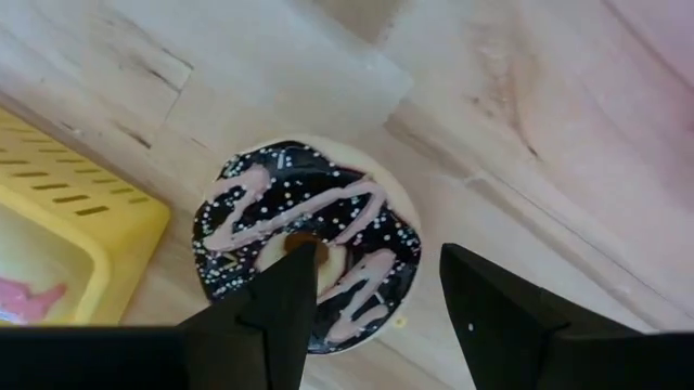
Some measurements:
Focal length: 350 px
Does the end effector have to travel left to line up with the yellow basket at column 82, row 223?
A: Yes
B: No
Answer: A
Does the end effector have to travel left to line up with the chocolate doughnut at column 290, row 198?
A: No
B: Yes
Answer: B
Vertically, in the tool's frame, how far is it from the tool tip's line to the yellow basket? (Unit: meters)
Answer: Up by 0.016m.
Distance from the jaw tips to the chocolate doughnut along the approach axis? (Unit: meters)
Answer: 0.007m.
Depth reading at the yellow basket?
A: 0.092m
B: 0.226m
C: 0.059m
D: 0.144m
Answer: A
